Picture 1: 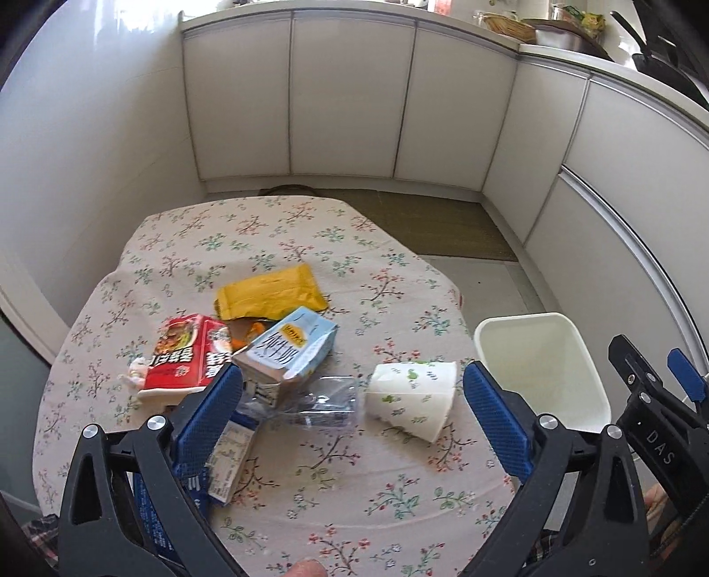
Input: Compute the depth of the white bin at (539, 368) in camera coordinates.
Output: Its depth is about 414 millimetres.
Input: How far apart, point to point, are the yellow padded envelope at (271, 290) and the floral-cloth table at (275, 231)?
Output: It's about 149 millimetres.
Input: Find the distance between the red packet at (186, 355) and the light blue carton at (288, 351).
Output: Close to 95 millimetres.
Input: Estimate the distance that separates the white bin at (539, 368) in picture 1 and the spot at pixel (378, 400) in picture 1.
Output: Estimated: 371 millimetres.
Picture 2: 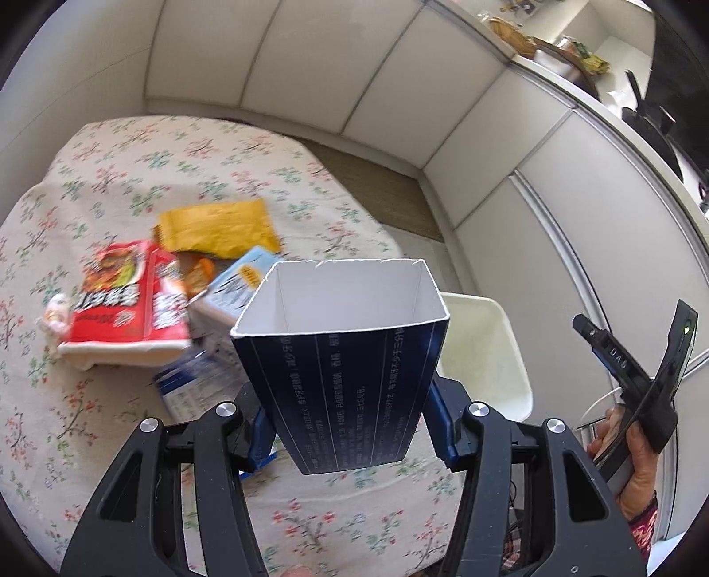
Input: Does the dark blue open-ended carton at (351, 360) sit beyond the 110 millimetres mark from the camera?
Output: No
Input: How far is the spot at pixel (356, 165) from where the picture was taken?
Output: Looks like 1004 millimetres.
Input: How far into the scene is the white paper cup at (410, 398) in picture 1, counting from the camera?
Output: 236 millimetres or so.
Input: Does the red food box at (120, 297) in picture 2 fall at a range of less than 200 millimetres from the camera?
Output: Yes
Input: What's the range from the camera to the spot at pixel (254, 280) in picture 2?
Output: It's 217 millimetres away.
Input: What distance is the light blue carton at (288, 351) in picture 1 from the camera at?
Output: 245 millimetres, roughly.
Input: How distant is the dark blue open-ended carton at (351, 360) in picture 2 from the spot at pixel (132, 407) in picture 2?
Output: Best guess: 206 millimetres.
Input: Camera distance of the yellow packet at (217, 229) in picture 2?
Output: The yellow packet at (217, 229) in picture 2 sits about 245 millimetres away.
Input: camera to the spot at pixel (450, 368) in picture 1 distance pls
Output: Its depth is about 253 millimetres.
